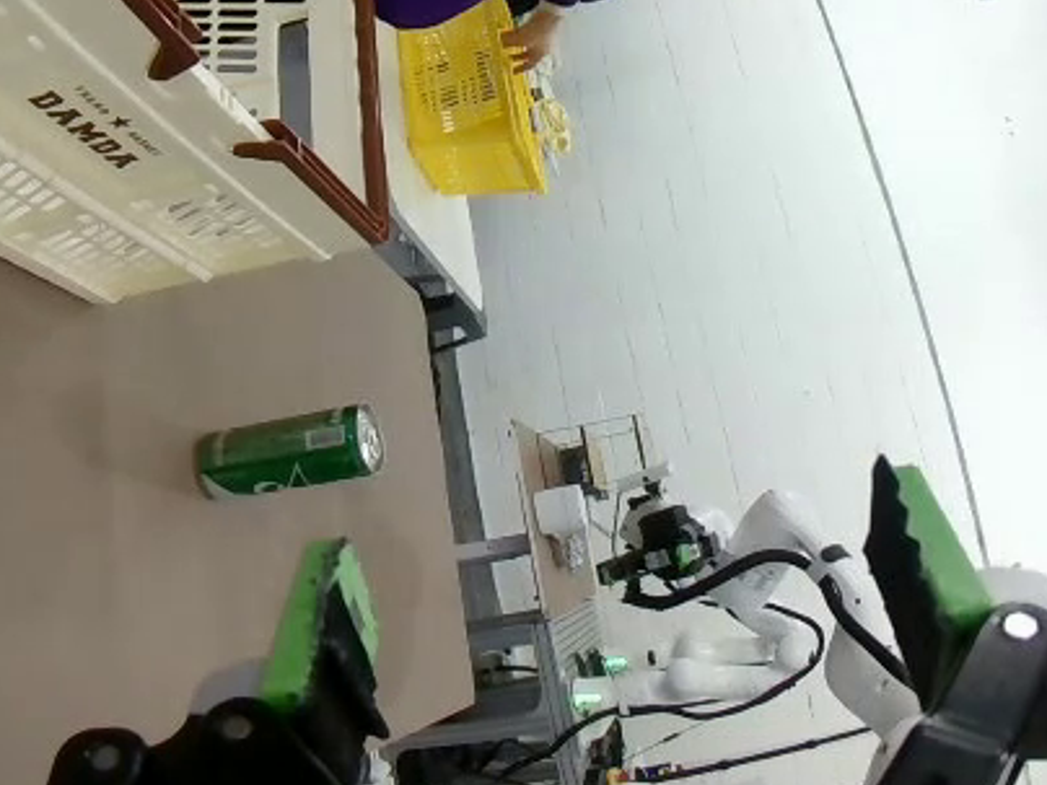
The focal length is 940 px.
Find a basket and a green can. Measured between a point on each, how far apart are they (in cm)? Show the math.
Basket: at (475, 143), depth ≈ 156.1 cm
Green can: at (333, 446), depth ≈ 62.6 cm
Offset in the image plane ≈ 32.0 cm
Depth offset = 156.1 − 62.6 = 93.5 cm
Total distance = √(offset in the image plane² + depth offset²) = √(32.0² + 93.5²) = 98.8 cm
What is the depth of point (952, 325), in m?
4.006
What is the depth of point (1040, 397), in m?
3.825
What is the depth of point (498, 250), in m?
4.686
